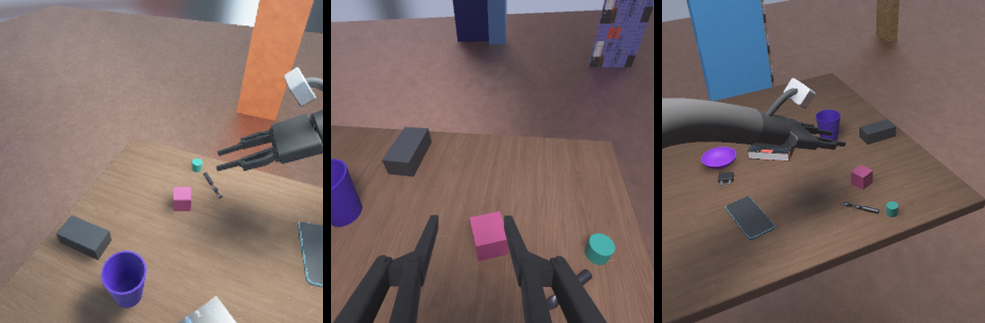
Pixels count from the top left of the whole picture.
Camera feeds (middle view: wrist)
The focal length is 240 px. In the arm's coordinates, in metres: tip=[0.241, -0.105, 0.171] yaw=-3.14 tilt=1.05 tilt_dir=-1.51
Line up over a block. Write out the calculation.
Block: at (489, 236)
Going straight down, the gripper lands at: (483, 298)
Gap right in the picture ≈ 0.011 m
Gap up in the picture ≈ 0.053 m
Picture right, in the arm's axes = (cos(yaw), sin(yaw)) = (cos(-3.14), sin(-3.14)) = (-1.000, -0.002)
Picture up, in the arm's axes = (-sin(yaw), cos(yaw)) = (0.002, -1.000)
Move = gap right × picture right + gap up × picture up = 0.011 × (-1.000, -0.002) + 0.053 × (0.002, -1.000) = (-0.011, -0.053) m
New position = tip + move = (0.241, -0.105) + (-0.011, -0.053) = (0.230, -0.158) m
Distance to move = √((-0.011)² + (-0.053)²) = 0.054 m
Already lined up (within 0.02 m)? 0.054 ≥ 0.02, so no
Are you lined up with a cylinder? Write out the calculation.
Cylinder: at (600, 248)
Going straight down, the gripper lands at: (483, 298)
Gap right in the picture ≈ 0.137 m
Gap up in the picture ≈ 0.040 m
Picture right, in the arm's axes = (cos(yaw), sin(yaw)) = (cos(-3.14), sin(-3.14)) = (-1.000, -0.002)
Picture up, in the arm's axes = (-sin(yaw), cos(yaw)) = (0.002, -1.000)
Move = gap right × picture right + gap up × picture up = 0.137 × (-1.000, -0.002) + 0.040 × (0.002, -1.000) = (-0.137, -0.040) m
New position = tip + move = (0.241, -0.105) + (-0.137, -0.040) = (0.104, -0.145) m
Distance to move = √((-0.137)² + (-0.040)²) = 0.143 m
Lined up (within 0.02 m)? 0.143 ≥ 0.02, so no
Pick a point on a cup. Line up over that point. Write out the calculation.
Cup: at (333, 201)
Going straight down, the gripper lands at: (483, 298)
Gap right in the picture ≈ -0.192 m
Gap up in the picture ≈ 0.099 m
Picture right, in the arm's axes = (cos(yaw), sin(yaw)) = (cos(-3.14), sin(-3.14)) = (-1.000, -0.002)
Picture up, in the arm's axes = (-sin(yaw), cos(yaw)) = (0.002, -1.000)
Move = gap right × picture right + gap up × picture up = -0.192 × (-1.000, -0.002) + 0.099 × (0.002, -1.000) = (0.192, -0.099) m
New position = tip + move = (0.241, -0.105) + (0.192, -0.099) = (0.433, -0.204) m
Distance to move = √(0.192² + (-0.099)²) = 0.216 m
Already lined up (within 0.02 m)? 0.216 ≥ 0.02, so no
